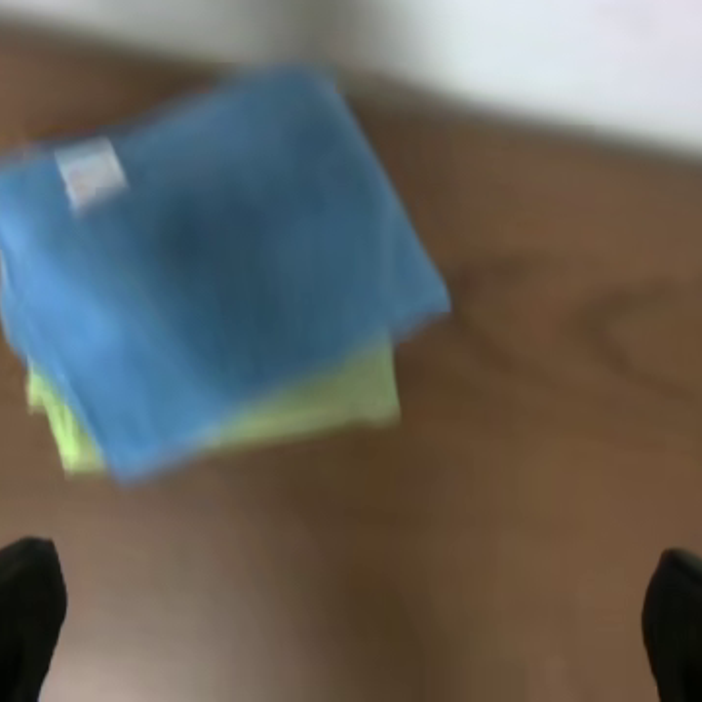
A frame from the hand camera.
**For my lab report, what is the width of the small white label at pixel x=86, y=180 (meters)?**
Approx. 0.021 m.

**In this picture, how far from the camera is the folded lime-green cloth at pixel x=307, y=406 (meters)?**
Approx. 0.274 m.

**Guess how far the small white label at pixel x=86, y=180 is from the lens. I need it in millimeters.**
Approx. 224 mm.

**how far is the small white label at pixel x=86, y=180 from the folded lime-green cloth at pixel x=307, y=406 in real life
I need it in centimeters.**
Approx. 12.3 cm.

